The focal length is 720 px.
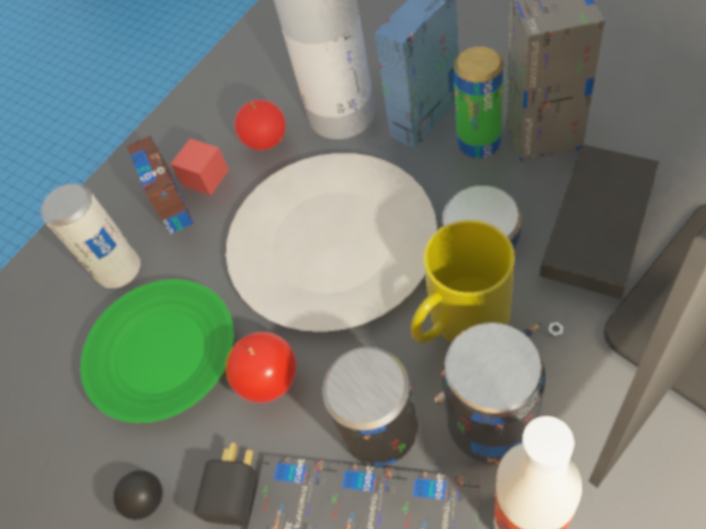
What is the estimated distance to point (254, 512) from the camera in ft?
2.205

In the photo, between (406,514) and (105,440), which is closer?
(406,514)

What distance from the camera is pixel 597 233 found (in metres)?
0.754

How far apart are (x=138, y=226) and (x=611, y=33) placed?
65.9 centimetres

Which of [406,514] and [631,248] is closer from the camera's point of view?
[406,514]

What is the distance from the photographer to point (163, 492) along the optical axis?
2.320 ft

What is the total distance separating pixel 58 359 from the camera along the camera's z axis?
2.633 feet

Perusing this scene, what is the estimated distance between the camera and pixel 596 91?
2.923ft

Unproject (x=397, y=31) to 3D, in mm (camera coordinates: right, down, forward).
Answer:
(47, -246, 756)

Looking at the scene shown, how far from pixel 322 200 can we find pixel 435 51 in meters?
0.216

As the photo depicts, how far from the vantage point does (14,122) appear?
2.265 meters

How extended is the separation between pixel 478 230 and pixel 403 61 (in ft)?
0.682

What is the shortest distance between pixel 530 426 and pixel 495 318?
249mm

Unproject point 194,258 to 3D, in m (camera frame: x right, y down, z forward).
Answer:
(-0.182, -0.007, 0.847)

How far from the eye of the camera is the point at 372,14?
102.8cm

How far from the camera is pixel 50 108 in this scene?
7.468ft

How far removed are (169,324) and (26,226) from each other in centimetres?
142.9

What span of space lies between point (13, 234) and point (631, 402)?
77.25 inches

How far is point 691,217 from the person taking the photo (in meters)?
0.765

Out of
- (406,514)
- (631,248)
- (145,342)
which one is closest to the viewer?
(406,514)

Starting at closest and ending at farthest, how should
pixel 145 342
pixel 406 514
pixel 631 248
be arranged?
pixel 406 514 → pixel 631 248 → pixel 145 342

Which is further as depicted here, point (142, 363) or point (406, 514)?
point (142, 363)

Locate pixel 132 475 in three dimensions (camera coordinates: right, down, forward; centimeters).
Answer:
(-20.1, 19.3, 67.8)
